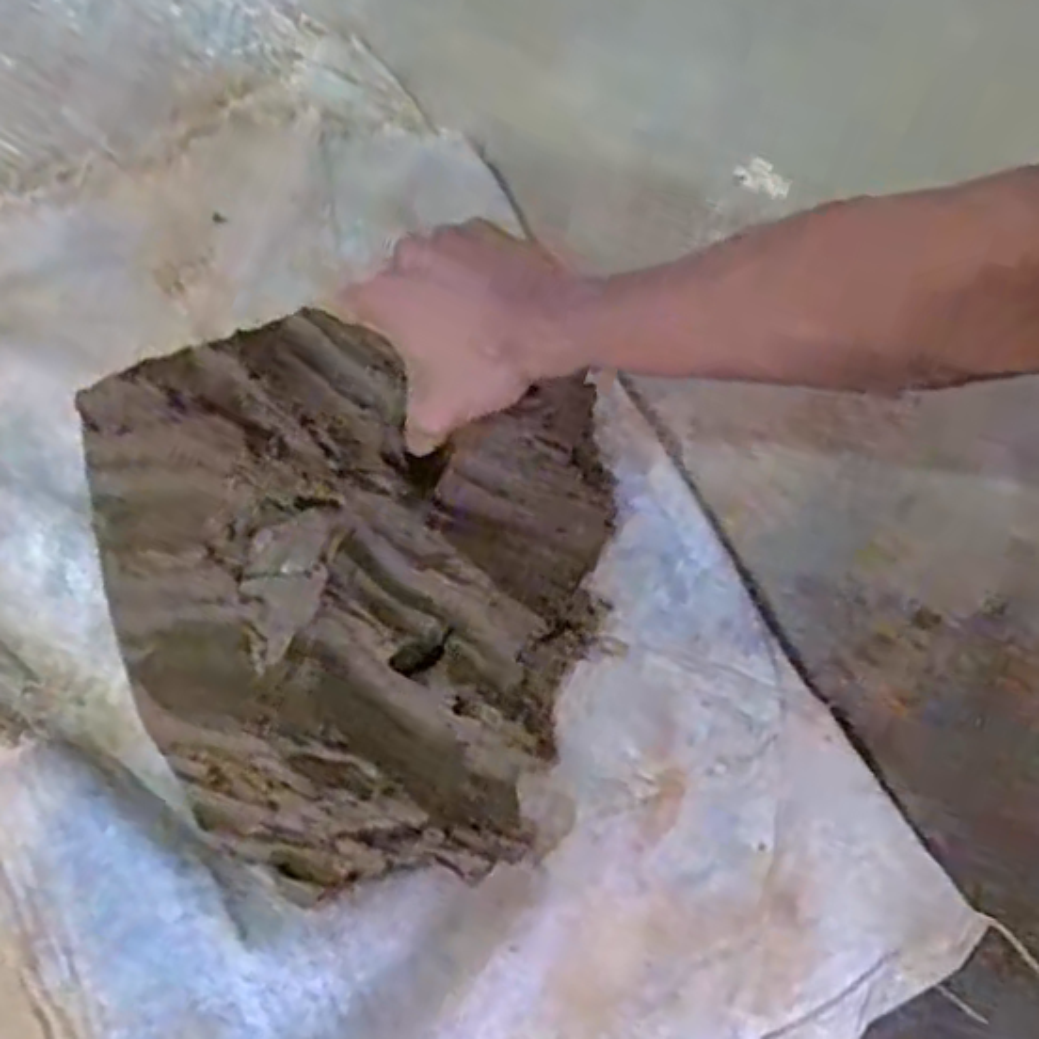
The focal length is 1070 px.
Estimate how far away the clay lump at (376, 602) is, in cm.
56.9
